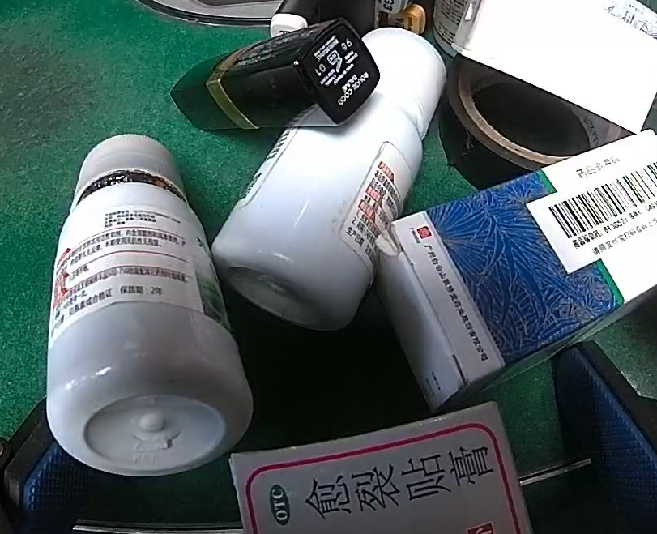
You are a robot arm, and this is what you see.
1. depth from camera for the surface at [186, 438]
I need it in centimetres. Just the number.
8.1
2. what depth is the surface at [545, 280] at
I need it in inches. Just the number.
3.4
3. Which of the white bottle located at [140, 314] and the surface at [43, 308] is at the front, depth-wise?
white bottle located at [140, 314]
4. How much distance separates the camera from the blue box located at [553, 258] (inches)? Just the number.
3.5
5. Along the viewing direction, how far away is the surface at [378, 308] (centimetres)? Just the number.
12.4
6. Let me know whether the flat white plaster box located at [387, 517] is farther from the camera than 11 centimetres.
no
